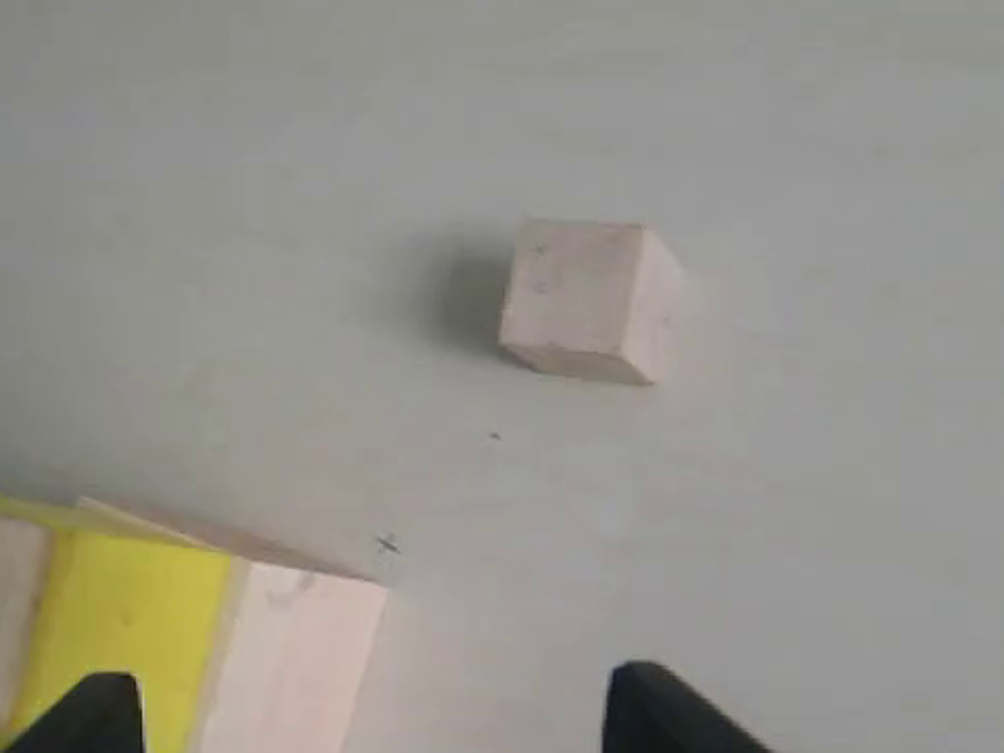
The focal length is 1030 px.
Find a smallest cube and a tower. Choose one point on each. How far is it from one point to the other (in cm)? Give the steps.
Smallest cube: pixel (592, 302), depth ≈ 30.0 cm
Tower: pixel (53, 624), depth ≈ 25.8 cm
Difference in the image plane ≈ 16.8 cm
Depth difference = 30.0 - 25.8 = 4.2 cm
Total distance = √(difference in the image plane² + depth difference²) = √(16.8² + 4.2²) = 17.3 cm
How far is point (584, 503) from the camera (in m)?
0.330
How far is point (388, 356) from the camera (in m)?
0.379
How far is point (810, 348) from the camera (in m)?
0.304
